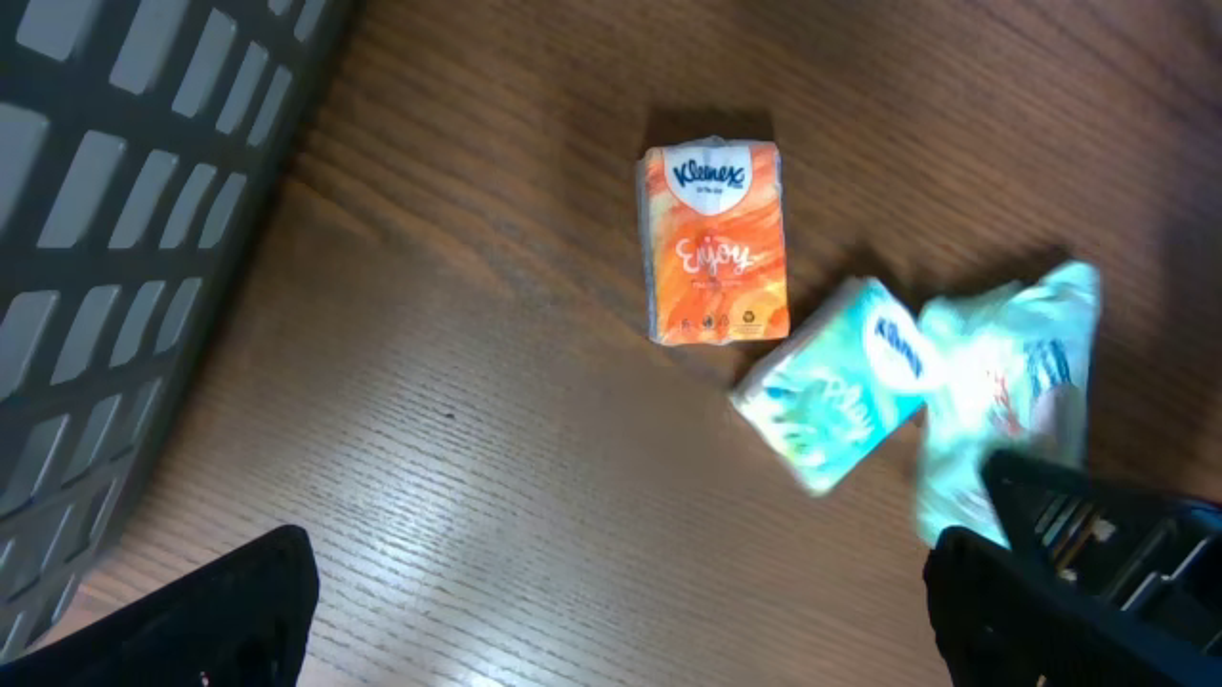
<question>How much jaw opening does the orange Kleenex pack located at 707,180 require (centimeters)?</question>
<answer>Approx. 5 cm.</answer>
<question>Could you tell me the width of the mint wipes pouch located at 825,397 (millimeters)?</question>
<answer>Approx. 73 mm.</answer>
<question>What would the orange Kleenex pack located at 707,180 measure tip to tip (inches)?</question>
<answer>Approx. 3 in.</answer>
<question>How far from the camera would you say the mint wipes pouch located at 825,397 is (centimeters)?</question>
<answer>Approx. 24 cm.</answer>
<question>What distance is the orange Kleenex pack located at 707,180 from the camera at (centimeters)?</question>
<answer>Approx. 23 cm.</answer>
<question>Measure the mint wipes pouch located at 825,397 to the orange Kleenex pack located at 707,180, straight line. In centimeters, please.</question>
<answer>Approx. 9 cm.</answer>
